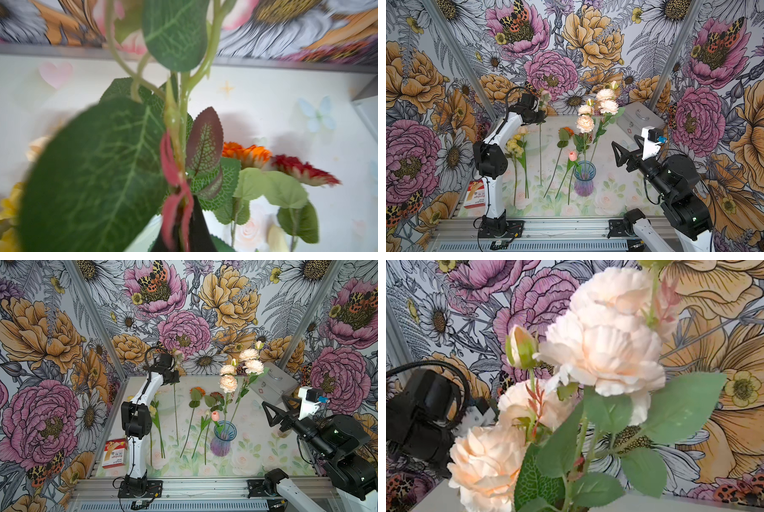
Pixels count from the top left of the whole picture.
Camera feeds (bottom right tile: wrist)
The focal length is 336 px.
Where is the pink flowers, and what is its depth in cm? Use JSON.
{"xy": [607, 352], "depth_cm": 16.8}
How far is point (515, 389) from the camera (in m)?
0.27
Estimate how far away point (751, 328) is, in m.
0.57
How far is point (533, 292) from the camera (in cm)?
70.6
